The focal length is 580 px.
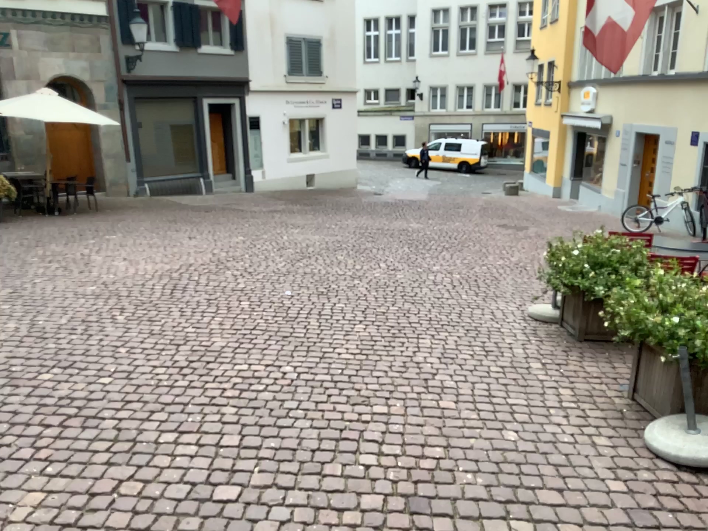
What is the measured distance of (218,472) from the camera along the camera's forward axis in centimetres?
260

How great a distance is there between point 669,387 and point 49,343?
4.01 metres

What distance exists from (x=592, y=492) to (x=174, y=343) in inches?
115

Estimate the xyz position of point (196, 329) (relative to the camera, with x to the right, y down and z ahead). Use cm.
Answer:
(-120, 50, 457)

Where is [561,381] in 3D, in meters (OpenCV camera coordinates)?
(1.41, 0.76, 3.81)

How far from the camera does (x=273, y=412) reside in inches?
127

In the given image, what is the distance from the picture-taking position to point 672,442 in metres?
2.85

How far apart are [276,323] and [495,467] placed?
2495 millimetres

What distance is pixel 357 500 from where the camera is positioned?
244 cm

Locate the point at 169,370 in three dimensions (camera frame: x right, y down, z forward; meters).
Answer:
(-1.16, 0.68, 3.72)

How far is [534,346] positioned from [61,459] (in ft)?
11.0

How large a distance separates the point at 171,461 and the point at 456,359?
219 cm

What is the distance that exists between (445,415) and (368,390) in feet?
1.74

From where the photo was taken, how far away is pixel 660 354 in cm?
321

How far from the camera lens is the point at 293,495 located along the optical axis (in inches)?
96.8

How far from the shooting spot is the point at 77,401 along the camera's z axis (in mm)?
3240

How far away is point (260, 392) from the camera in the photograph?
3.46 m

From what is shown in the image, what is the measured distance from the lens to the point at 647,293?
3268mm
